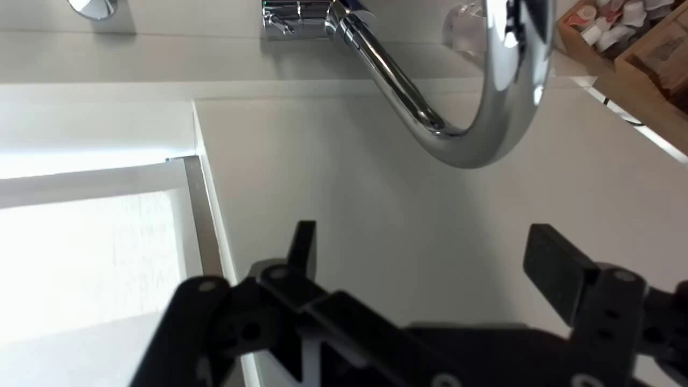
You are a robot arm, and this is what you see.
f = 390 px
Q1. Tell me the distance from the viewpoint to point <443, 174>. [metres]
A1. I'd say 0.426 m.

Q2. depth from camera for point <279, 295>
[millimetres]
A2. The depth is 105 mm.

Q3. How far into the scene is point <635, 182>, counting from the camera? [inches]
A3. I'd say 19.6 in.

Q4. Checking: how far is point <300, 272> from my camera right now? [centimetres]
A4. About 11.8 cm from the camera.

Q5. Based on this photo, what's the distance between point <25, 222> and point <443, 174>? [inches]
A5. Just about 16.3 in.

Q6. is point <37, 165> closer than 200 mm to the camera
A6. no

